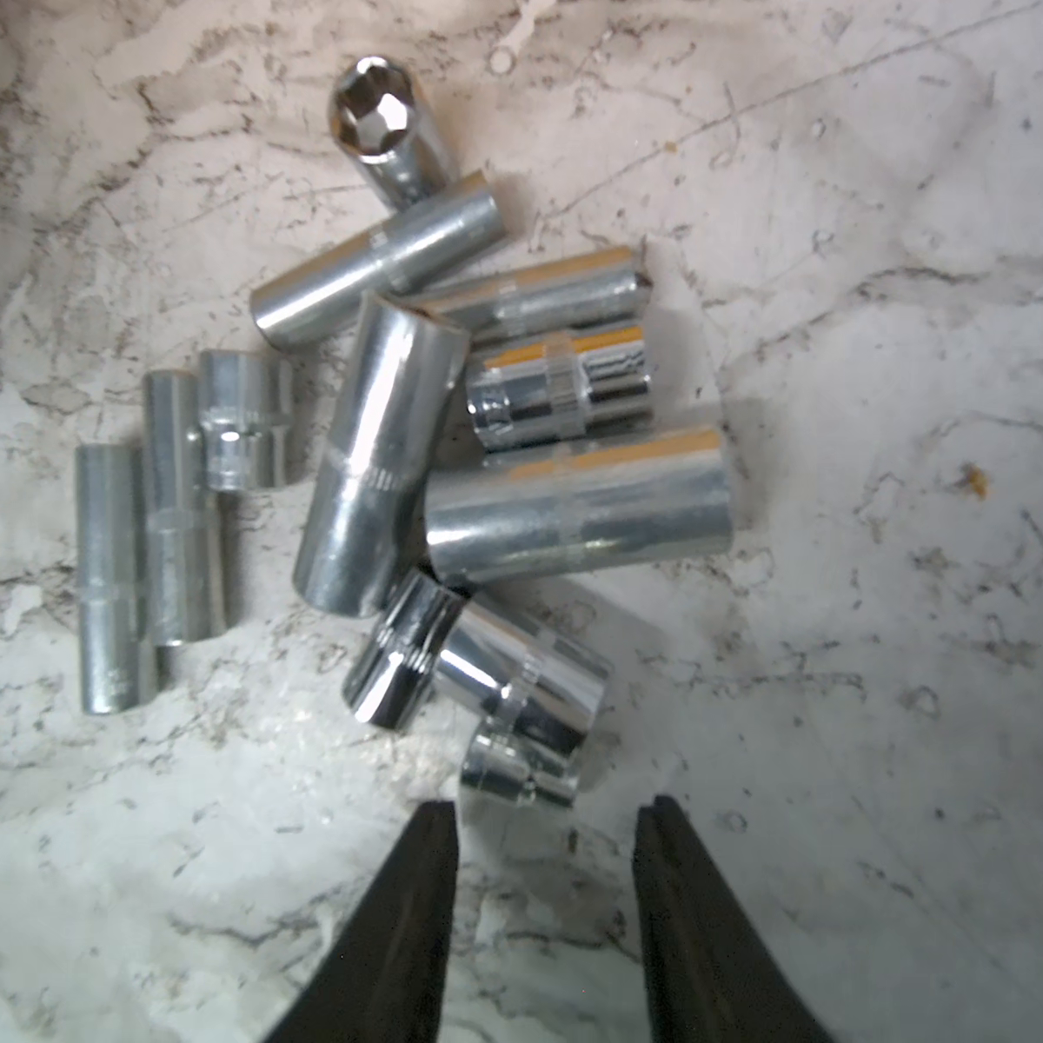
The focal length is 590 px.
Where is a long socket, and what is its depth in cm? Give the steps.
Location: (436, 236)
Opposite edges: (260, 329), (495, 203)
Apparent span = sqrt((495 - 260)^2 + (329 - 203)^2) = 267 px
Physical span ≈ 5.0 cm
Depth = focal length * physical span / apparent span = 590 * 5.0 / 267 = 11.0 cm
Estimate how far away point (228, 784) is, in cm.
11.4
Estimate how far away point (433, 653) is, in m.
0.098
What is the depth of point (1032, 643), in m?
0.096
